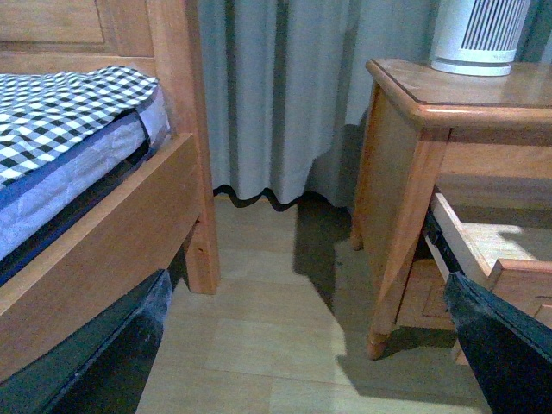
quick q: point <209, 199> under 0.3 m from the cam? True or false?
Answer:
false
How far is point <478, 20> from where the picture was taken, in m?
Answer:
approx. 0.528 m
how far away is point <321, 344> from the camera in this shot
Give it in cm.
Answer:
approx. 67.6 cm
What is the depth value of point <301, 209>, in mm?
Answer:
approx. 1138 mm
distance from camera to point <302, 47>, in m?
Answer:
approx. 0.843 m
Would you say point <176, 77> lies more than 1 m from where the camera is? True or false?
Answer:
false
